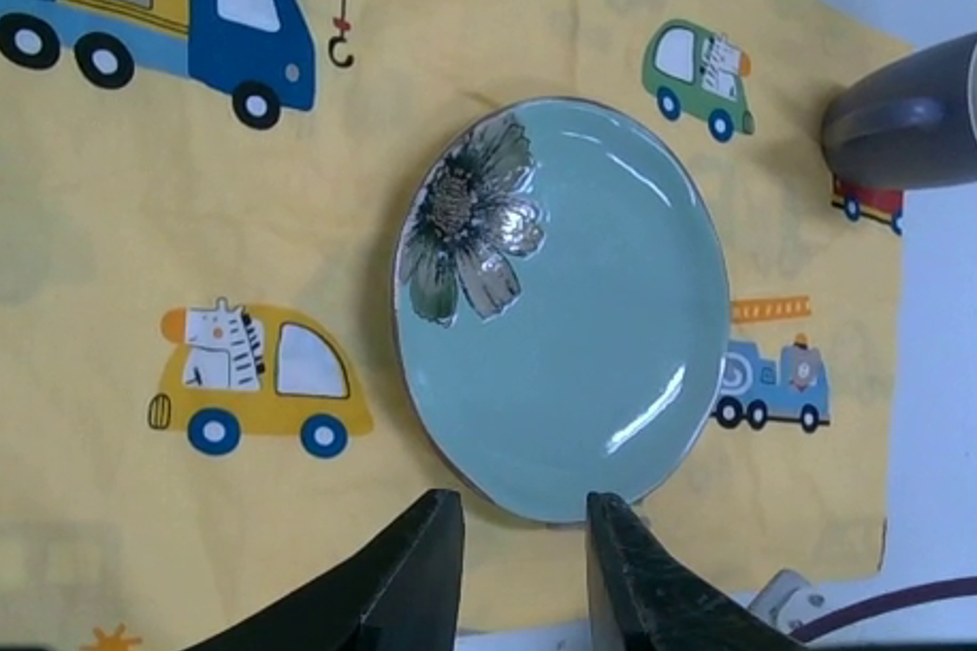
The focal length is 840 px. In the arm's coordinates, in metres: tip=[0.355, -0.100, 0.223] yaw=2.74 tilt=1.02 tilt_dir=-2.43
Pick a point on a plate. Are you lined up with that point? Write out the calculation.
Plate: pixel (562, 295)
Spot straight below the gripper: (222, 451)
Error right in the picture ≈ 0.157 m
Error up in the picture ≈ 0.070 m
Picture right, in the arm's axes = (cos(yaw), sin(yaw)) = (cos(2.74), sin(2.74)) = (-0.920, 0.391)
Picture up, in the arm's axes = (-sin(yaw), cos(yaw)) = (-0.391, -0.920)
Move = error right × picture right + error up × picture up = 0.157 × (-0.920, 0.391) + 0.070 × (-0.391, -0.920) = (-0.172, -0.003) m
Goal = tip + move = (0.355, -0.100) + (-0.172, -0.003) = (0.183, -0.103) m
Length of the move = √((-0.172)² + (-0.003)²) = 0.172 m
Lined up (within 0.02 m)? 0.172 ≥ 0.02, so no
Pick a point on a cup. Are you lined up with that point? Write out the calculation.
Cup: pixel (946, 116)
Spot straight below the gripper: (222, 451)
Error right in the picture ≈ 0.348 m
Error up in the picture ≈ 0.170 m
Picture right, in the arm's axes = (cos(yaw), sin(yaw)) = (cos(2.74), sin(2.74)) = (-0.920, 0.391)
Picture up, in the arm's axes = (-sin(yaw), cos(yaw)) = (-0.391, -0.920)
Move = error right × picture right + error up × picture up = 0.348 × (-0.920, 0.391) + 0.170 × (-0.391, -0.920) = (-0.387, -0.020) m
Goal = tip + move = (0.355, -0.100) + (-0.387, -0.020) = (-0.032, -0.120) m
Length of the move = √((-0.387)² + (-0.020)²) = 0.388 m
Lined up (within 0.02 m)? 0.388 ≥ 0.02, so no
